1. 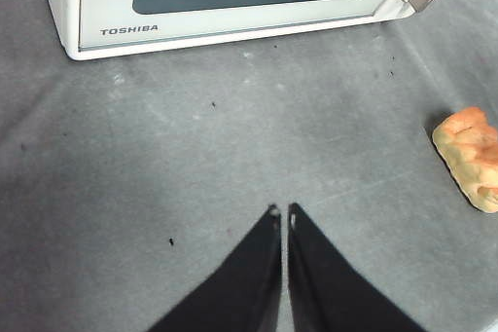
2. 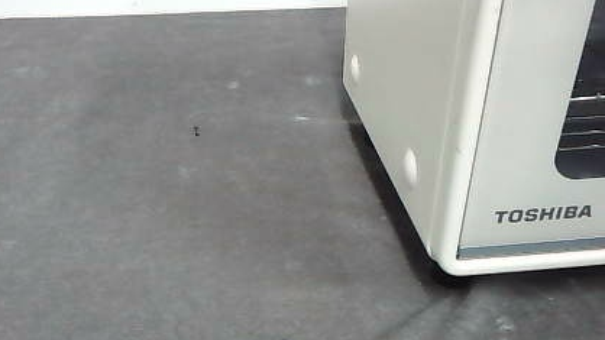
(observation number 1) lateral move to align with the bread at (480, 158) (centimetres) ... 19.1 to the right
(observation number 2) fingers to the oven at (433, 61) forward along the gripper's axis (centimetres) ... 15.8
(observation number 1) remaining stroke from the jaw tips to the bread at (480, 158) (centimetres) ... 27.5
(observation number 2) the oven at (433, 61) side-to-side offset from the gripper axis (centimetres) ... 6.7 to the right
